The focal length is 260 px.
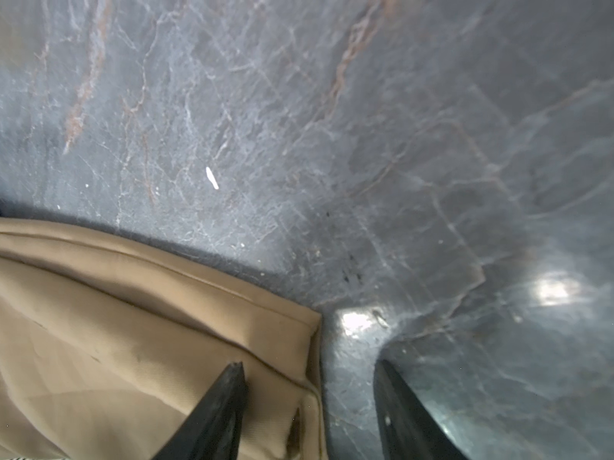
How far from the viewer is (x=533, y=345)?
0.070 metres

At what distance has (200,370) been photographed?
108mm

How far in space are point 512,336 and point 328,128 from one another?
0.251ft

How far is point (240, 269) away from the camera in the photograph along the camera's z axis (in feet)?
0.371

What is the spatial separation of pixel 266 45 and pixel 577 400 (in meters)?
0.129

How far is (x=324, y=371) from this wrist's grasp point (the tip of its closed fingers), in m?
0.016

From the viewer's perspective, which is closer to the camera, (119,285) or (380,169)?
(380,169)

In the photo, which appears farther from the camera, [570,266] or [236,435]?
[236,435]

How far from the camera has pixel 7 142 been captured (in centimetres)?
18.0

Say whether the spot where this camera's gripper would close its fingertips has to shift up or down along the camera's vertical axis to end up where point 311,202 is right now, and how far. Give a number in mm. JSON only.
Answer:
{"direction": "up", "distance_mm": 59}

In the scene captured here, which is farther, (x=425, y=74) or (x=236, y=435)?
(x=236, y=435)

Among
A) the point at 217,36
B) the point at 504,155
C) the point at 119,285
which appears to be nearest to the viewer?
the point at 504,155

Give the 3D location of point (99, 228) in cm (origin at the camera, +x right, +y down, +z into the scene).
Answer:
(-12.7, -0.1, 15.8)

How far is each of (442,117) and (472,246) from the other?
0.033m

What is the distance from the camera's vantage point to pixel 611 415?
0.066 meters

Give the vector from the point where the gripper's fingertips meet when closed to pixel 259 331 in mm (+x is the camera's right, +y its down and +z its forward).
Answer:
(-21, -13, 8)

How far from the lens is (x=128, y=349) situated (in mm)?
121

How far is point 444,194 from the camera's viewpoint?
69mm

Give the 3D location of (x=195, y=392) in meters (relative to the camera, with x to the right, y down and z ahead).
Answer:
(-0.044, 0.061, 0.104)

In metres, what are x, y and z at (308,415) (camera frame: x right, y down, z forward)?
(0.001, 0.071, 0.106)

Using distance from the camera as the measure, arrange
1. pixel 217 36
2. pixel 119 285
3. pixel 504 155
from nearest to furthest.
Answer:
1. pixel 504 155
2. pixel 217 36
3. pixel 119 285

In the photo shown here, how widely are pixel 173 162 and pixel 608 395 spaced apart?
15.8cm

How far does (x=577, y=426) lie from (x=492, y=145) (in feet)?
0.253

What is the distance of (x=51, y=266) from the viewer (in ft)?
0.524

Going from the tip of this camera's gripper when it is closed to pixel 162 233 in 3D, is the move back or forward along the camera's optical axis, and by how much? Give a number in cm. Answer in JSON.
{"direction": "forward", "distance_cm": 3.6}

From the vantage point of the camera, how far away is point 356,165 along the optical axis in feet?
0.253

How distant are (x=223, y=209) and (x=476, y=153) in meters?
0.089
